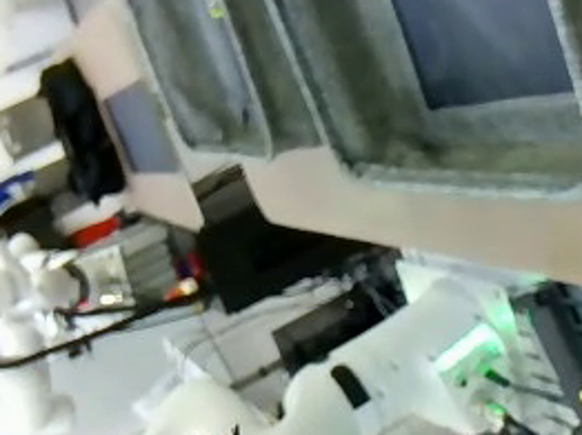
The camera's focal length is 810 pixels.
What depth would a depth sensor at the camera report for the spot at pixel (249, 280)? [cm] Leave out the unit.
199.3
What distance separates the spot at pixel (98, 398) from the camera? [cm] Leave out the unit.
277.0
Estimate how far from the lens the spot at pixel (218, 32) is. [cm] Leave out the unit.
89.1
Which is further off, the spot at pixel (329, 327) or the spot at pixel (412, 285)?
spot at pixel (329, 327)
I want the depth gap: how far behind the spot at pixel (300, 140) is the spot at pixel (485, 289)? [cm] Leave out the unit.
20.8
